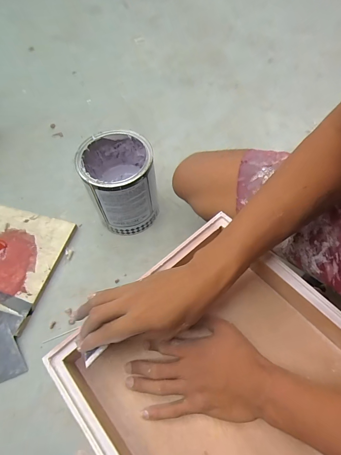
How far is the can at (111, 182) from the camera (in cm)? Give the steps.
Opposite edges: (116, 129), (117, 234)
True size ≈ 25.1 cm
Apparent size = √((117 - 116)² + (234 - 129)²) = 105 px
Focal length ≈ 280 px
Depth = focal length · true size / apparent size = 280 · 25.1 / 105 = 66.9 cm
